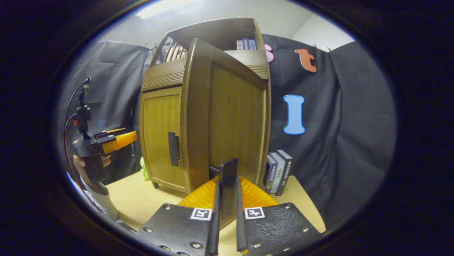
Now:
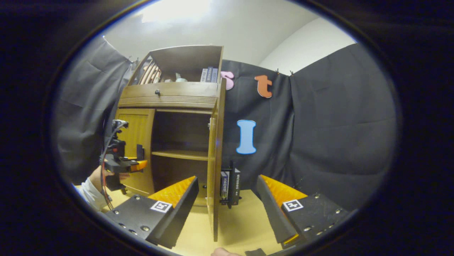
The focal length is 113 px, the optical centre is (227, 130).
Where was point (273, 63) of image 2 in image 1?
[307, 39]
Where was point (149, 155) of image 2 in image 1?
[186, 142]
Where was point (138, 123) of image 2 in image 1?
[167, 106]
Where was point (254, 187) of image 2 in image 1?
[299, 174]
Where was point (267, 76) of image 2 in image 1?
[307, 51]
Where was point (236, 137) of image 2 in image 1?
[284, 114]
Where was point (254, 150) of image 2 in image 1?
[302, 130]
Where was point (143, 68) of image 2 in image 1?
[165, 50]
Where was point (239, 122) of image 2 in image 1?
[286, 97]
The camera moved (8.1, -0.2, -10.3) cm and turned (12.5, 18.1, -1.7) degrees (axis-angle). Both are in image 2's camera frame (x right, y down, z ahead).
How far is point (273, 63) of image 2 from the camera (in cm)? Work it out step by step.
Same point in image 1: (307, 39)
Lens distortion: too large to triangulate
Depth ≈ 161.2 cm
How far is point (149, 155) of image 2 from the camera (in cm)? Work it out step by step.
Same point in image 1: (186, 142)
Lens distortion: too large to triangulate
Depth ≈ 41.1 cm
